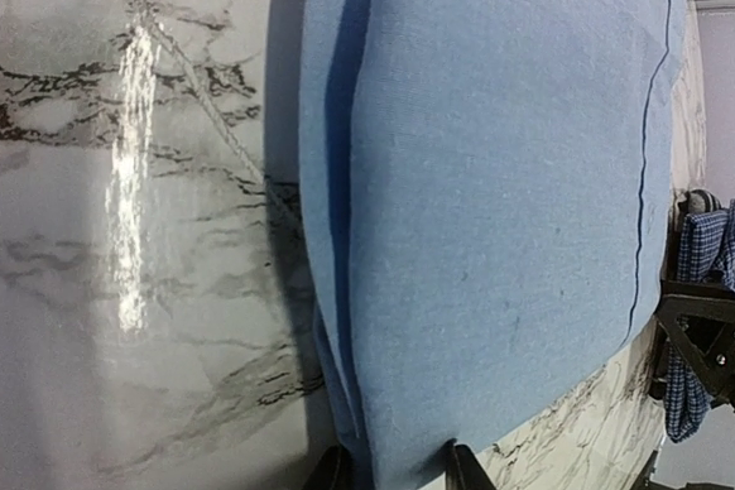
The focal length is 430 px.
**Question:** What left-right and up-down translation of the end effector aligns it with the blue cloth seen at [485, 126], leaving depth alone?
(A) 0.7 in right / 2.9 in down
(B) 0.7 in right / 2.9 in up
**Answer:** B

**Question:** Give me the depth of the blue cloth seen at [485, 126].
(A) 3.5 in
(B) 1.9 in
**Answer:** A

